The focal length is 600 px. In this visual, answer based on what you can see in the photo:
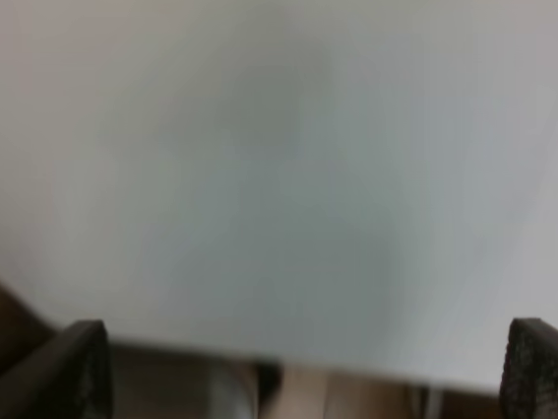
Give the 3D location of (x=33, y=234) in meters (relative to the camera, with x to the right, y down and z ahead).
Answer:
(-0.124, 0.012, 0.307)

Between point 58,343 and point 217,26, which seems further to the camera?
point 217,26

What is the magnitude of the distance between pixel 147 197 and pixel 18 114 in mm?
76

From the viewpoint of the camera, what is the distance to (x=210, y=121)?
295 mm

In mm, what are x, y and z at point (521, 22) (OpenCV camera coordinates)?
(113, -88, 282)

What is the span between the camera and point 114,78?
0.974 feet

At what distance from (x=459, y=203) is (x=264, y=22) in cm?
12.9

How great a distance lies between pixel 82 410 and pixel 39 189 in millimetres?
220

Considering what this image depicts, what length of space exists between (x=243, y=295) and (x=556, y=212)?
0.16 meters

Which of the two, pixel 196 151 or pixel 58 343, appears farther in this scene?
pixel 196 151

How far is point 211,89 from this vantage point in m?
0.29

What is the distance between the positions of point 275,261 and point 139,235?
0.229ft

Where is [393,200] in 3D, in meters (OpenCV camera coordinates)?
(0.056, -0.004, 0.293)

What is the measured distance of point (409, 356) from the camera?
296 mm

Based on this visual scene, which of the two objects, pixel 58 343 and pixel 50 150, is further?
pixel 50 150

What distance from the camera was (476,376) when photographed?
0.965 feet

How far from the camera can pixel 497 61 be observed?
0.28m

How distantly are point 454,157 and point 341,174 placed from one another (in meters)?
0.06

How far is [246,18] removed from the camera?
29.0 centimetres

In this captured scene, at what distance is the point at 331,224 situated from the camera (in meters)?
0.30

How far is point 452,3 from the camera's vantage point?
283 millimetres
